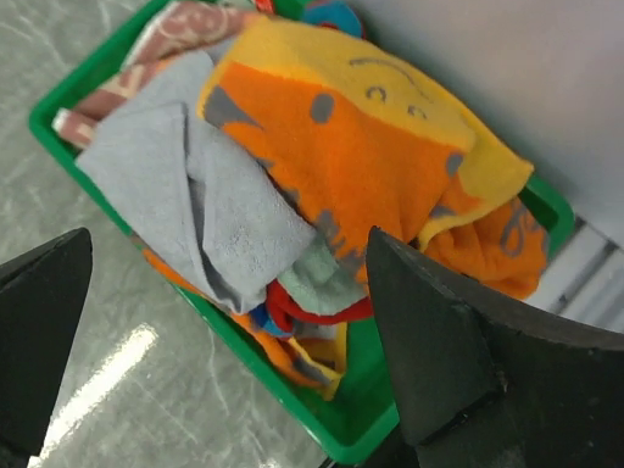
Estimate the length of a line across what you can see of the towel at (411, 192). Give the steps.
Actual size ≈ 26.5 cm
Edge pixels: (238, 37), (525, 295)
Size in pixels = √((525 - 238)² + (295 - 37)²) = 386 px
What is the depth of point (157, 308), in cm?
41.8
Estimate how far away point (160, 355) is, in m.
0.409
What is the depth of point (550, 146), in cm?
34.7
